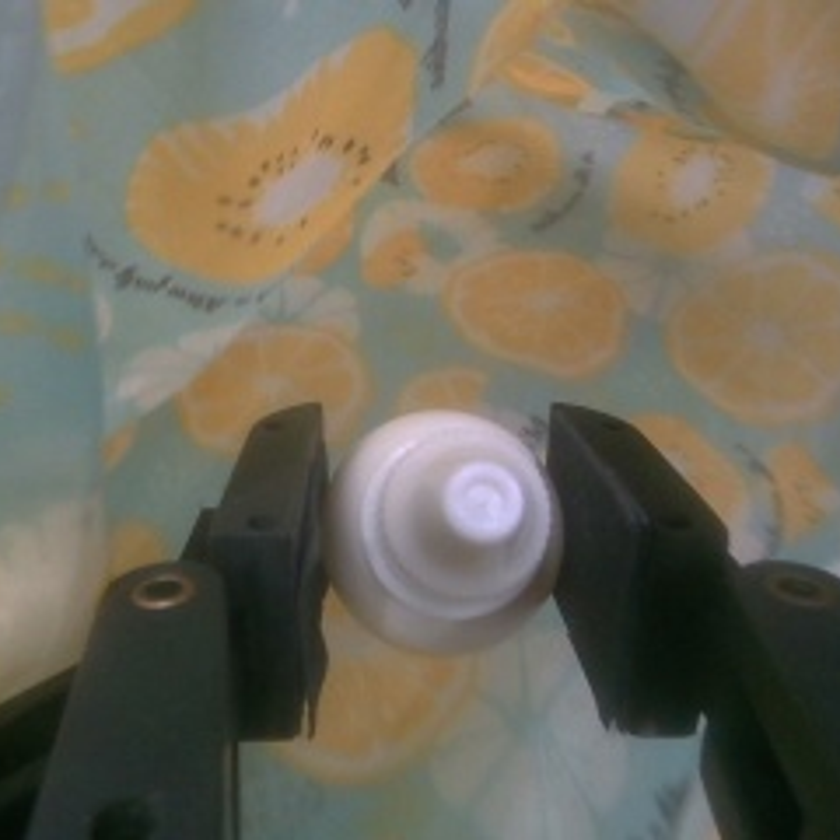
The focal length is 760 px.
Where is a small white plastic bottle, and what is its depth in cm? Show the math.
Location: (446, 530)
Opposite edges: (448, 411), (448, 652)
Size in pixels = 652 − 411 = 241 px
True size ≈ 2.8 cm
Distance = focal length × true size / size in pixels = 760 × 2.8 / 241 = 8.8 cm
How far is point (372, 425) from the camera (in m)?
0.189
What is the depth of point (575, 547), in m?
0.087
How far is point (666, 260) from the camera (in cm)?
20.9
